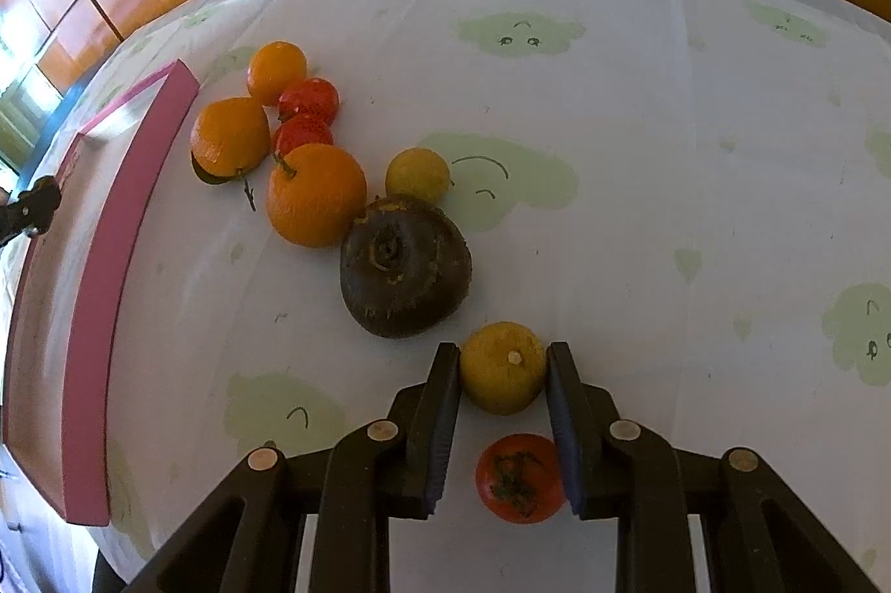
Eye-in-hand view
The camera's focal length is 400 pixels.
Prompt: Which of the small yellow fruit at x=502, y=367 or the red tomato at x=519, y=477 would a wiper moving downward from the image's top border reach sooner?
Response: the small yellow fruit

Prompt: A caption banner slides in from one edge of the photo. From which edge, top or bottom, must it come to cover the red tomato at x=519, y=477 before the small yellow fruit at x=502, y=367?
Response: bottom

